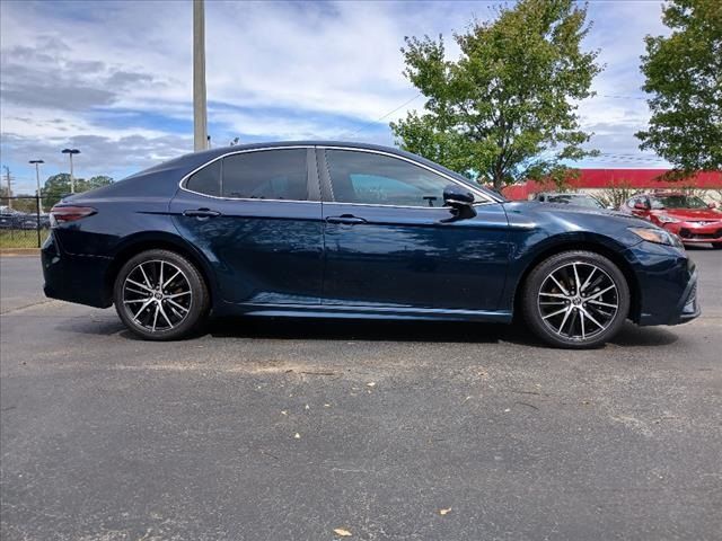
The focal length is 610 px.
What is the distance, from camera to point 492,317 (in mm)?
4508

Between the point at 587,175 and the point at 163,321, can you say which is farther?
the point at 587,175

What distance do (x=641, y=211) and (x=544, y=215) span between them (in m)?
14.2

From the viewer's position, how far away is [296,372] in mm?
4062

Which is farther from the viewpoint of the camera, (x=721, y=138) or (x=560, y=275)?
(x=721, y=138)

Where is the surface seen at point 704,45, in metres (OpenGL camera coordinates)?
(10.46, 6.85, -18.70)

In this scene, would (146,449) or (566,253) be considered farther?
(566,253)

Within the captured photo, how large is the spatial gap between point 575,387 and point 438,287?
1.20 meters

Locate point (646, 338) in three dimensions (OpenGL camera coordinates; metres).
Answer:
(2.27, -0.54, -4.88)

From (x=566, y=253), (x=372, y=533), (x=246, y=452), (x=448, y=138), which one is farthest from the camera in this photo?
(x=448, y=138)

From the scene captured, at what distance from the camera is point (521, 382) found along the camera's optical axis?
3826 mm

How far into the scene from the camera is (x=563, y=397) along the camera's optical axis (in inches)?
140

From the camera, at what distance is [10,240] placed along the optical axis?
1816cm

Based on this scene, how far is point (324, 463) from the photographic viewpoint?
2.82 metres

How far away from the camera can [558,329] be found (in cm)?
452

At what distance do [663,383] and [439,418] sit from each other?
5.06ft

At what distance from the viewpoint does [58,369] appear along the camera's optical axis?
13.9ft

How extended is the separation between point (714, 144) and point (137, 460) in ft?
70.2

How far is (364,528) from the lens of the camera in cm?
234

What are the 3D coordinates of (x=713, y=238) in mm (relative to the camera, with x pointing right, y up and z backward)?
(8719, 795, -15188)

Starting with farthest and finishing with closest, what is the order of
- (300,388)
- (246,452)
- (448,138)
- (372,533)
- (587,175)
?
(587,175), (448,138), (300,388), (246,452), (372,533)

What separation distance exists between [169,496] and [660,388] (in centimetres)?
286

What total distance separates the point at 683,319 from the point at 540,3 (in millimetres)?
17413
